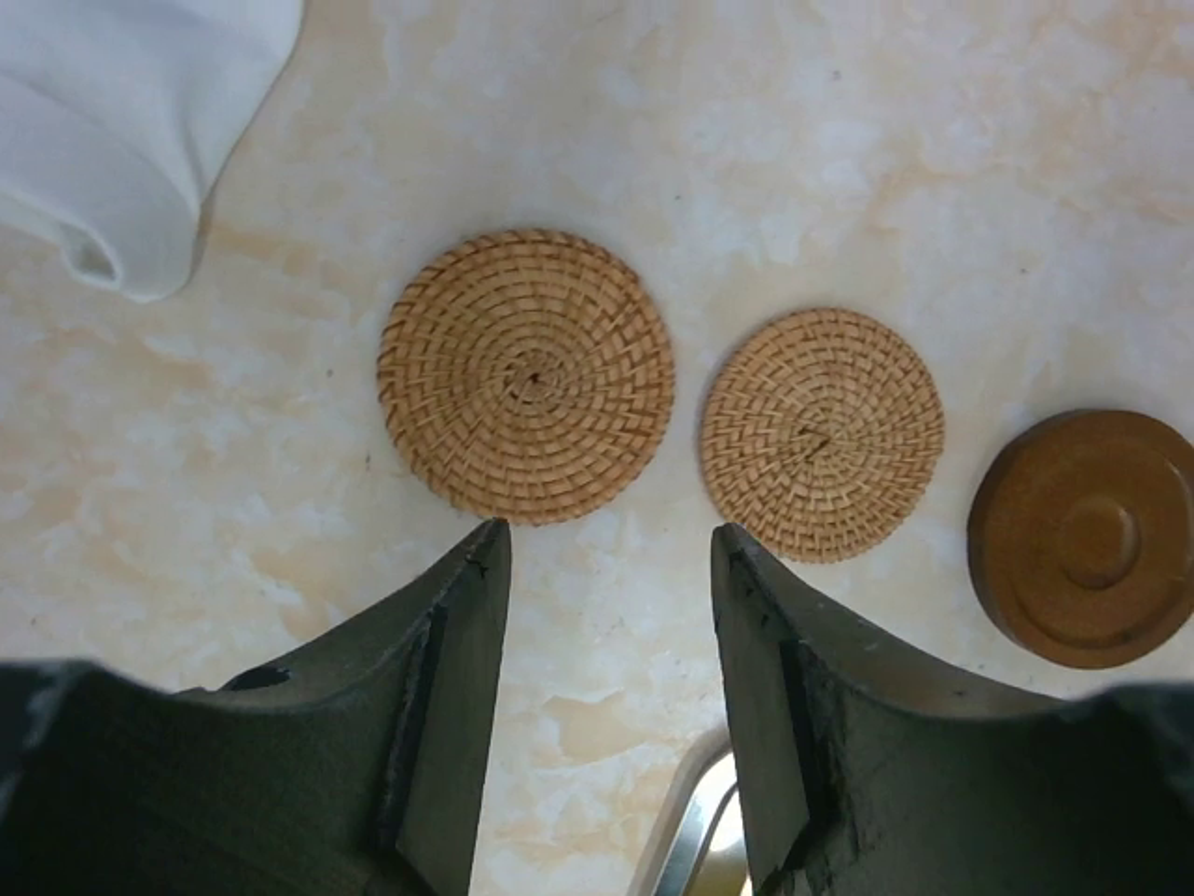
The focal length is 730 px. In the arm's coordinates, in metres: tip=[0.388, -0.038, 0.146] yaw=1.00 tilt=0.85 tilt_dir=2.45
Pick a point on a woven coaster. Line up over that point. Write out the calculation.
Woven coaster: at (528, 372)
Going straight down, the gripper lands at: (571, 491)
Gap right in the image ≈ -0.016 m
Gap up in the image ≈ 0.043 m
Image right, in the arm's axes = (cos(yaw), sin(yaw)) = (cos(1.00), sin(1.00)) = (0.540, 0.841)
Image up, in the arm's axes = (-sin(yaw), cos(yaw)) = (-0.841, 0.540)
Move = gap right · image right + gap up · image up = -0.016 · (0.540, 0.841) + 0.043 · (-0.841, 0.540) = (-0.045, 0.010) m
New position = tip + move = (0.388, -0.038) + (-0.045, 0.010) = (0.343, -0.028) m
Length of the move = √((-0.045)² + 0.010²) = 0.046 m
Lined up already (within 0.02 m)? 0.046 ≥ 0.02, so no
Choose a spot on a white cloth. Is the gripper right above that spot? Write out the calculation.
White cloth: at (131, 98)
Going straight down, the gripper lands at: (571, 491)
Gap right in the image ≈ -0.139 m
Gap up in the image ≈ 0.128 m
Image right, in the arm's axes = (cos(yaw), sin(yaw)) = (cos(1.00), sin(1.00)) = (0.540, 0.841)
Image up, in the arm's axes = (-sin(yaw), cos(yaw)) = (-0.841, 0.540)
Move = gap right · image right + gap up · image up = -0.139 · (0.540, 0.841) + 0.128 · (-0.841, 0.540) = (-0.183, -0.048) m
New position = tip + move = (0.388, -0.038) + (-0.183, -0.048) = (0.205, -0.086) m
Length of the move = √((-0.183)² + (-0.048)²) = 0.189 m
Lined up (within 0.02 m)? 0.189 ≥ 0.02, so no
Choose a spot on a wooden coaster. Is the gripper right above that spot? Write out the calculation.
Wooden coaster: at (1084, 504)
Going straight down, the gripper lands at: (571, 491)
Gap right in the image ≈ 0.214 m
Gap up in the image ≈ -0.010 m
Image right, in the arm's axes = (cos(yaw), sin(yaw)) = (cos(1.00), sin(1.00)) = (0.540, 0.841)
Image up, in the arm's axes = (-sin(yaw), cos(yaw)) = (-0.841, 0.540)
Move = gap right · image right + gap up · image up = 0.214 · (0.540, 0.841) + (-0.010) · (-0.841, 0.540) = (0.124, 0.175) m
New position = tip + move = (0.388, -0.038) + (0.124, 0.175) = (0.512, 0.137) m
Length of the move = √(0.124² + 0.175²) = 0.214 m
Lined up (within 0.02 m)? 0.214 ≥ 0.02, so no
